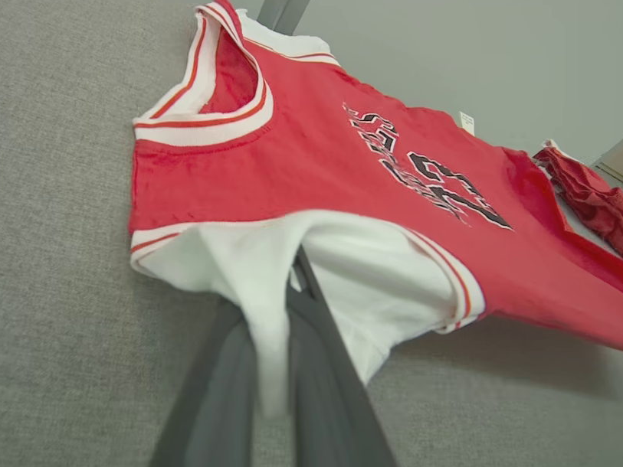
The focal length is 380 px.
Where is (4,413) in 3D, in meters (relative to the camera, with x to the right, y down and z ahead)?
(-0.103, 0.061, 0.111)

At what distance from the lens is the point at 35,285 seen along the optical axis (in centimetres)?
13.3

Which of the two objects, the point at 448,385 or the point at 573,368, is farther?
the point at 573,368

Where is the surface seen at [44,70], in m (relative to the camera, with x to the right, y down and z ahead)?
(-0.152, -0.093, 0.189)

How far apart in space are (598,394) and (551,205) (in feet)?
0.616

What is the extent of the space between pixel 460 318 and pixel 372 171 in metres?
0.135

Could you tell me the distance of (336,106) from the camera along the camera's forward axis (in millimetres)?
316

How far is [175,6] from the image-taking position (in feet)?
1.096

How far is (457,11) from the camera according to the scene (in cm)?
76.6

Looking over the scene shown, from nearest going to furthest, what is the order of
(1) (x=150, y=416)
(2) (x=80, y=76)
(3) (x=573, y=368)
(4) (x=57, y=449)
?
(4) (x=57, y=449) < (1) (x=150, y=416) < (2) (x=80, y=76) < (3) (x=573, y=368)

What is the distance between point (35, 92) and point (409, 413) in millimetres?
261

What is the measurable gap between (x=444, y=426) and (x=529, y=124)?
1005 millimetres

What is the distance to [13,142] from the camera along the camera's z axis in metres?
0.156

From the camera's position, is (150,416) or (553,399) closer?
(150,416)

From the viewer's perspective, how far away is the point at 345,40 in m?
0.768

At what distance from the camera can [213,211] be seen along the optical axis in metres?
0.184

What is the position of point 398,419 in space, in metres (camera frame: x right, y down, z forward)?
(0.043, 0.094, 0.197)

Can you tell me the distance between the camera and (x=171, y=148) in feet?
0.654

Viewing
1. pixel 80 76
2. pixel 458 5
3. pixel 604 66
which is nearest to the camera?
pixel 80 76

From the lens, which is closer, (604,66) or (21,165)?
(21,165)

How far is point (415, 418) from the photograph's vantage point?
203 millimetres

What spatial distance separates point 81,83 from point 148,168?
0.239 ft

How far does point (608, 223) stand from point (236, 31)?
53.6cm
